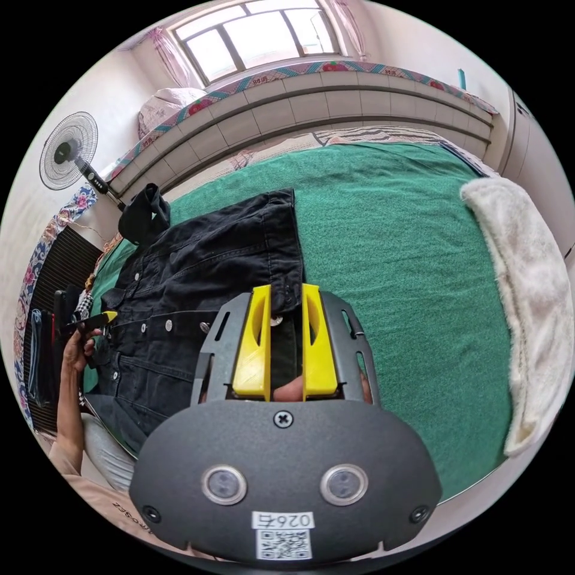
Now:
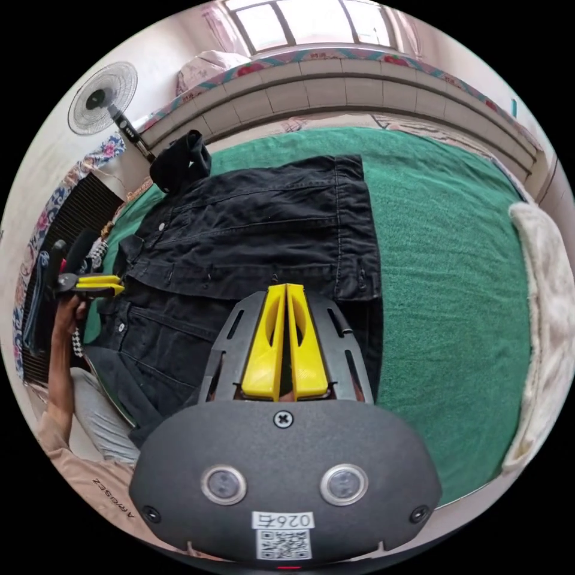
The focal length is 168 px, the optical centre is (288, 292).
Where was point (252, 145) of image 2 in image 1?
[204, 190]
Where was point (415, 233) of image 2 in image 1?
[346, 254]
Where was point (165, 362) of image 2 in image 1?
[154, 402]
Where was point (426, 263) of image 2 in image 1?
[358, 282]
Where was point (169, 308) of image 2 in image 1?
[150, 355]
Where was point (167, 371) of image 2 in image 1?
[157, 408]
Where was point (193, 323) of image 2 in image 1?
[170, 366]
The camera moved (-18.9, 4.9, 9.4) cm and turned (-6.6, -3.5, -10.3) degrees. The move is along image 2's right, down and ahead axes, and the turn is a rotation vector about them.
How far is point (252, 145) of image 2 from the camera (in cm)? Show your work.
Same point in image 1: (204, 190)
Lens distortion: too large to triangulate
Depth by eye: about 105.2 cm
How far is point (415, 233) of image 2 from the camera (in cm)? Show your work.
Same point in image 1: (346, 254)
Lens distortion: too large to triangulate
Depth by eye: about 51.5 cm
